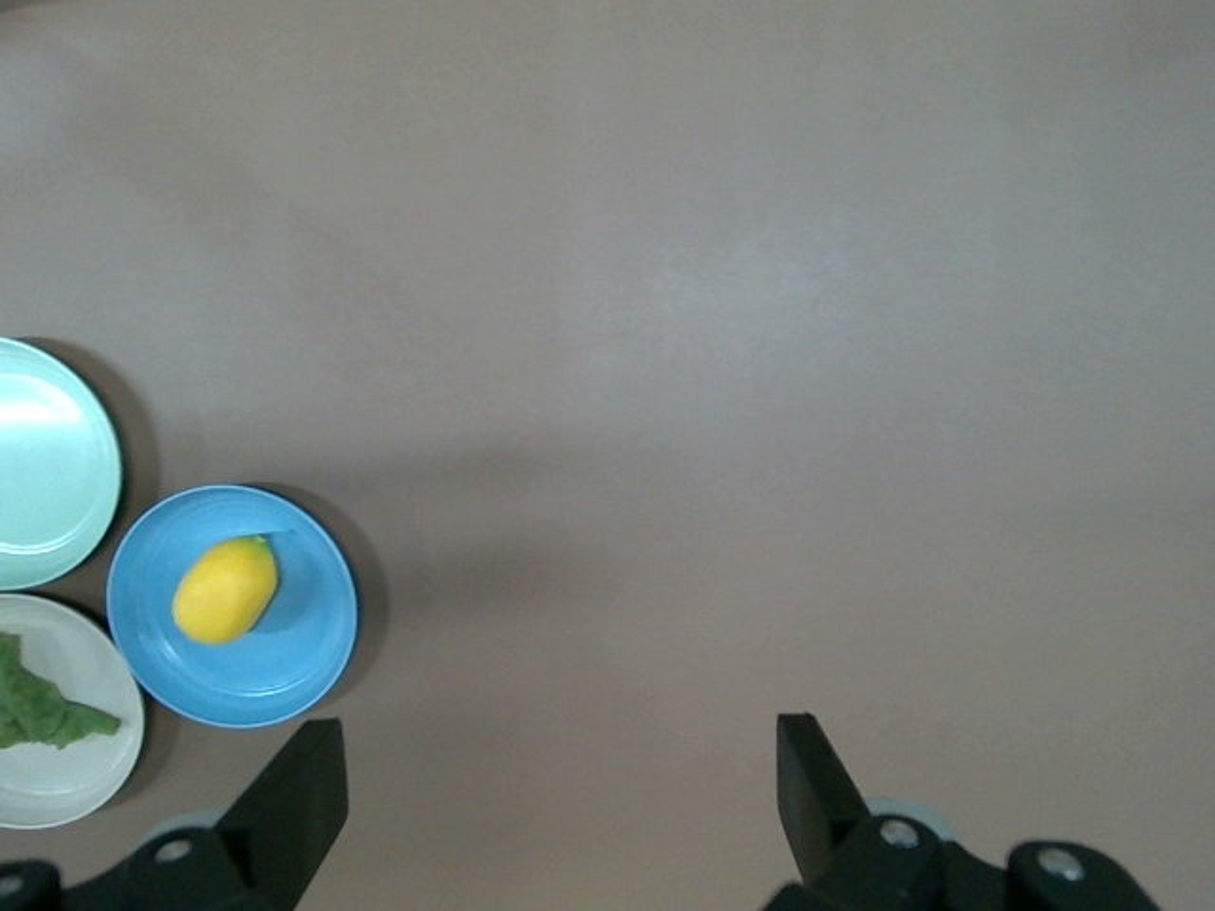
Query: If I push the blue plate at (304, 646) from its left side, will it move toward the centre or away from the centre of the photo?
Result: toward the centre
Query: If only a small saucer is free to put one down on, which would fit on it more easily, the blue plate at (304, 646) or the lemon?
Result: the lemon
